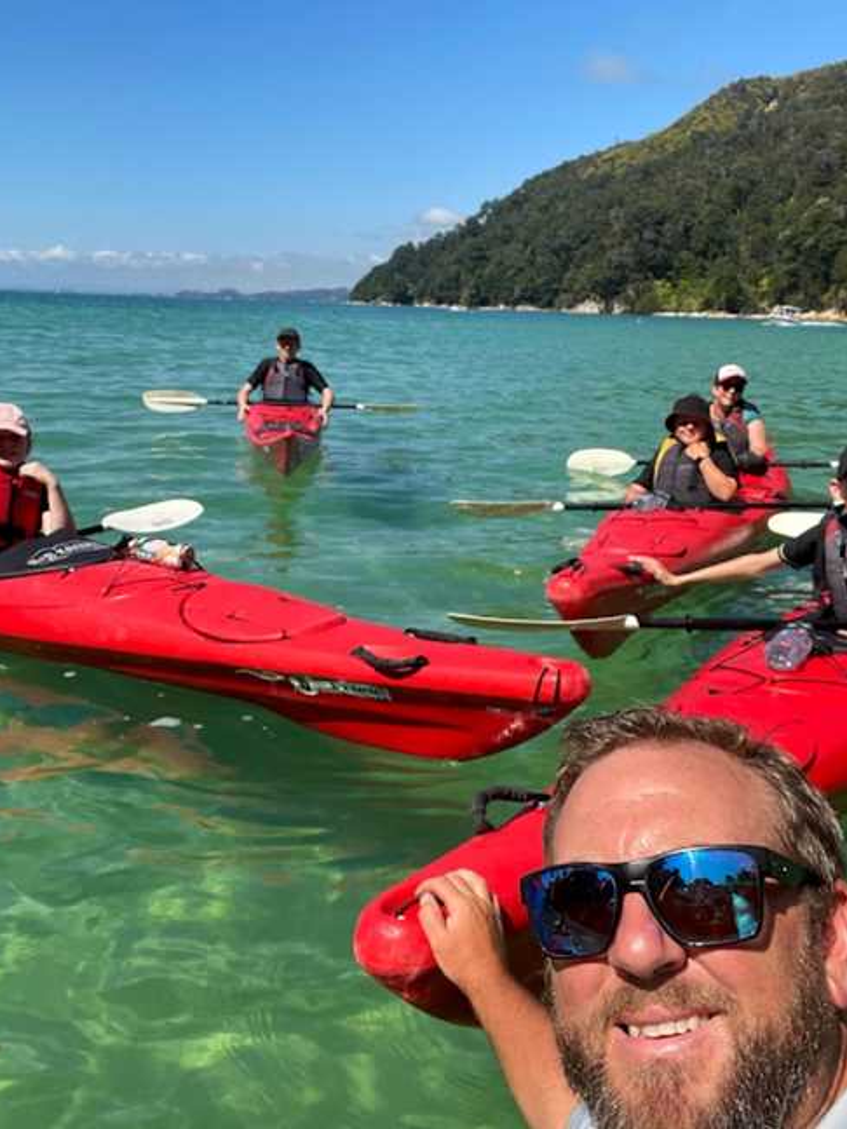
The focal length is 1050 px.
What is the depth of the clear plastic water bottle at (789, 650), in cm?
466.4
